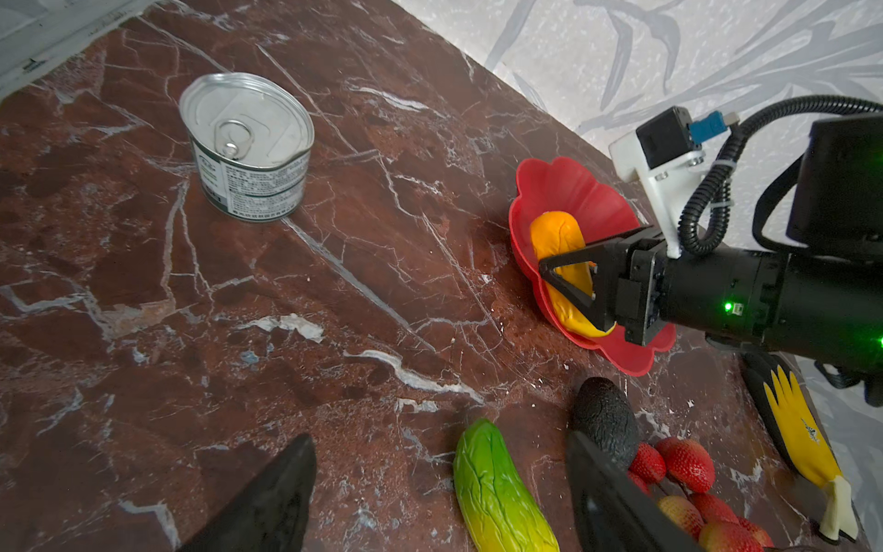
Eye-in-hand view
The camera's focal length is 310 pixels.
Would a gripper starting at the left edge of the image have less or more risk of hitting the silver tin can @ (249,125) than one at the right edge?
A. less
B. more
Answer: B.
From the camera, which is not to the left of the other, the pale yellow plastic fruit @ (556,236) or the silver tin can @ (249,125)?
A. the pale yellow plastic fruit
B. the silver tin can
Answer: A.
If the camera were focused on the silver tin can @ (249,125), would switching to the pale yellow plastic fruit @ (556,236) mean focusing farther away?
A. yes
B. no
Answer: A.
